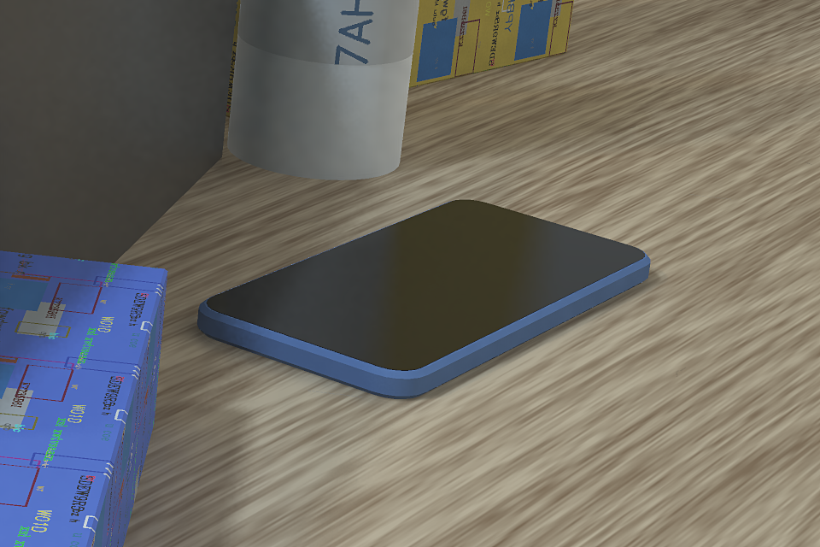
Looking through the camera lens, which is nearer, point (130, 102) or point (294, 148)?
point (130, 102)

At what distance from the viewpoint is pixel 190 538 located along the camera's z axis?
0.601m

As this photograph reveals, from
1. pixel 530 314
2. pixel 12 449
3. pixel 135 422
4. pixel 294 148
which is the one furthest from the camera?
pixel 294 148

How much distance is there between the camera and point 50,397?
0.561 metres

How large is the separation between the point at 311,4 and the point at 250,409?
0.700 feet

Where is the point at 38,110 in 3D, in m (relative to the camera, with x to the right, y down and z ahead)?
(-0.096, -0.042, 0.672)

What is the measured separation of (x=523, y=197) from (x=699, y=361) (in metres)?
0.146

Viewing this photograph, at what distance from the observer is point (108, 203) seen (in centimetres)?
75.3

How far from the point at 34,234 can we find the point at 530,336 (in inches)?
5.85

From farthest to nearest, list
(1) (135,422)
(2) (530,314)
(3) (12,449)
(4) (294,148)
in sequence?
(4) (294,148) > (2) (530,314) > (1) (135,422) > (3) (12,449)

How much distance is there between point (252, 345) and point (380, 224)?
13.0 centimetres

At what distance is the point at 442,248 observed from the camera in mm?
793

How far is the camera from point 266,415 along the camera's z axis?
675mm

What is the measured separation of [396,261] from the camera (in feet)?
2.549

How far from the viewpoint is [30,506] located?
509mm

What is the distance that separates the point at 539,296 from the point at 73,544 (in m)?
0.289

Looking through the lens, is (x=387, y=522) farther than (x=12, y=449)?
Yes

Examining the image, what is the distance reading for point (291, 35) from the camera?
0.857 metres

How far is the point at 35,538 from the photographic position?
1.626ft

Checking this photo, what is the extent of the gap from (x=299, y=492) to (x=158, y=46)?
0.639 feet

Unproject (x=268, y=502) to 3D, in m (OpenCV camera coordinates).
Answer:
(-0.034, 0.055, 0.625)

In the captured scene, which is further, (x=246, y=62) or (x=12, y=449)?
(x=246, y=62)

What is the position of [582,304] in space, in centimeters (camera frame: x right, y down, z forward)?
(5.1, 0.9, 77.1)
